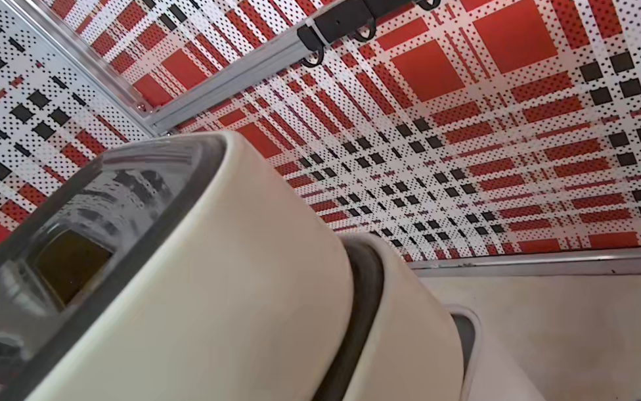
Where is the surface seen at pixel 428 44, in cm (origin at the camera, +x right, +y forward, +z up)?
(12.6, 48.7, 16.7)

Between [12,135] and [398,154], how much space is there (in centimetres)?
56.6

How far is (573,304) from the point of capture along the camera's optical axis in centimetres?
56.1

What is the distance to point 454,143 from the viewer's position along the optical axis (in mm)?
591

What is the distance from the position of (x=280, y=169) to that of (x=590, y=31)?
21.82 inches

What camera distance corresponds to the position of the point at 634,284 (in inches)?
20.31

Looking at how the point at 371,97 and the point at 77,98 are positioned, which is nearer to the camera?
the point at 371,97

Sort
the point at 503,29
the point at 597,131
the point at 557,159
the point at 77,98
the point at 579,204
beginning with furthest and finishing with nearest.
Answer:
the point at 77,98
the point at 579,204
the point at 557,159
the point at 597,131
the point at 503,29

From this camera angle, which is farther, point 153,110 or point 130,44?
point 153,110

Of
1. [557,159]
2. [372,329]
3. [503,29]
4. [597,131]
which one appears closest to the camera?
[372,329]

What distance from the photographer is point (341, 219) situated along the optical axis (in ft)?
2.861

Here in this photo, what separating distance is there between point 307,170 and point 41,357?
2.231 ft

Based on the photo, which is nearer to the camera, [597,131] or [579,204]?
[597,131]

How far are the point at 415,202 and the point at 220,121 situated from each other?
0.352 m

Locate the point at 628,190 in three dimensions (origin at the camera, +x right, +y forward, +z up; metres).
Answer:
(0.403, 0.514, 0.012)

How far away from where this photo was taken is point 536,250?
69.1 centimetres

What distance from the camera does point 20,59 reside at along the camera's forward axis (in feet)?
2.473

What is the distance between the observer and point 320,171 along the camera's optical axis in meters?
0.774

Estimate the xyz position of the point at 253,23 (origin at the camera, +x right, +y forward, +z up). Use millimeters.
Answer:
(-78, 576, 209)

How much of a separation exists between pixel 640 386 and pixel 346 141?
48.5 centimetres

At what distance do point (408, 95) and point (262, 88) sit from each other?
0.224 metres

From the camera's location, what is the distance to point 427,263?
32.79 inches

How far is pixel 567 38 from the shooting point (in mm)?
406
